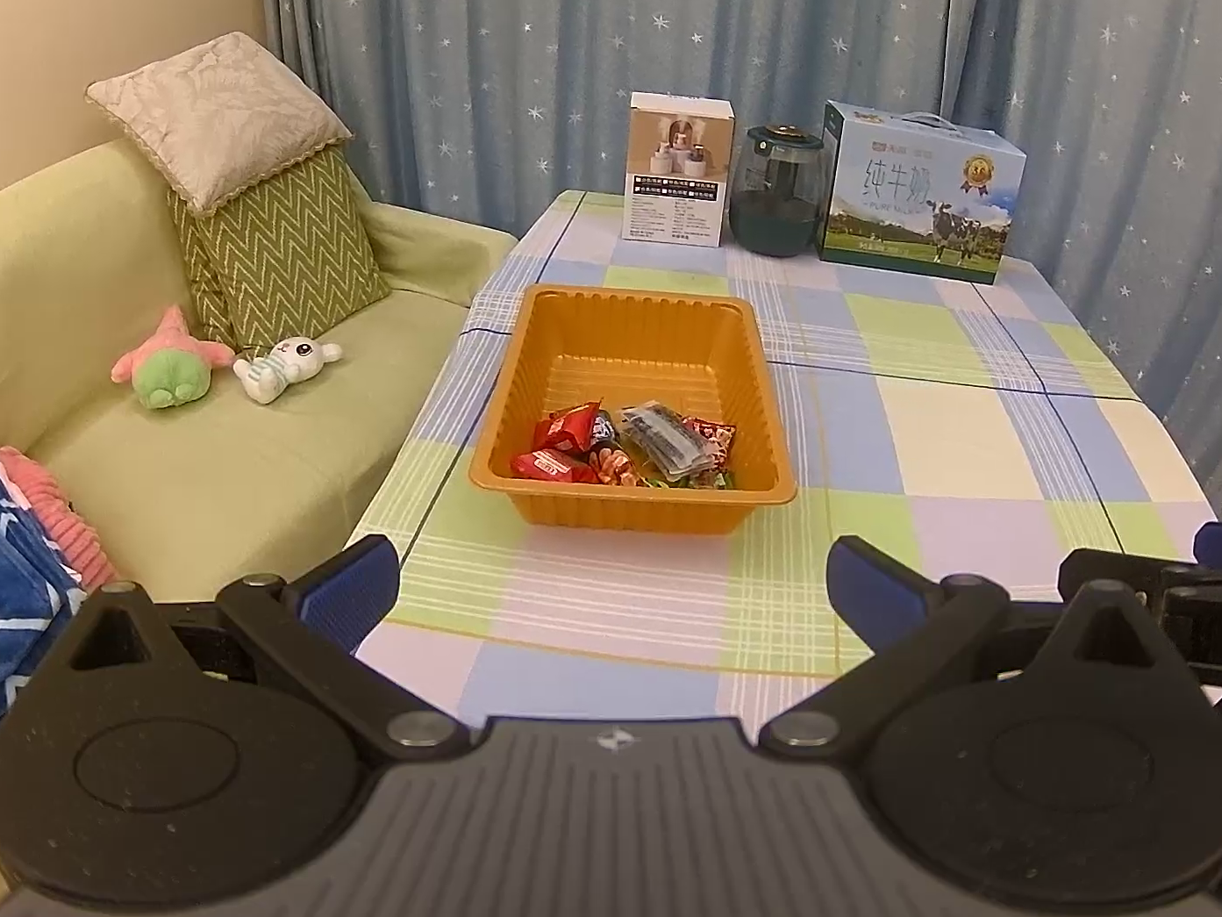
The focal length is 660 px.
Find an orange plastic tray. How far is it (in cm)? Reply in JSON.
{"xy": [613, 347], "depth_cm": 64.0}
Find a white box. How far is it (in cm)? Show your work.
Location: (682, 137)
Opposite edges: (627, 165), (728, 173)
Apparent size = √((728 - 627)² + (173 - 165)²) = 101 px
True size ≈ 13.3 cm
Distance from the camera = focal length × true size / apparent size = 660 × 13.3 / 101 = 86.9 cm
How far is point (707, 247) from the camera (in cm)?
87.5
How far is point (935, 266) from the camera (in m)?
0.841
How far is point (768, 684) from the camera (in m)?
0.369
